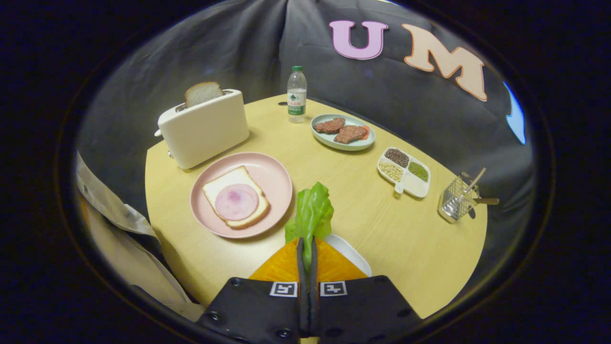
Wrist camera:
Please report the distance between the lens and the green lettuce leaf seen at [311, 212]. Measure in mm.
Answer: Roughly 148 millimetres.
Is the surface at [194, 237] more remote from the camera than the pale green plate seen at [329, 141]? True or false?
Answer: False.
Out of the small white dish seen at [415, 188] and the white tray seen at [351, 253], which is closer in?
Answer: The white tray.
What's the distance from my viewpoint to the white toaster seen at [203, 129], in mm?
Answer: Roughly 284 millimetres.
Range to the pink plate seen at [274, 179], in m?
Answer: Roughly 0.320 metres.
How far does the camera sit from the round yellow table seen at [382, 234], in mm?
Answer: Roughly 267 millimetres.
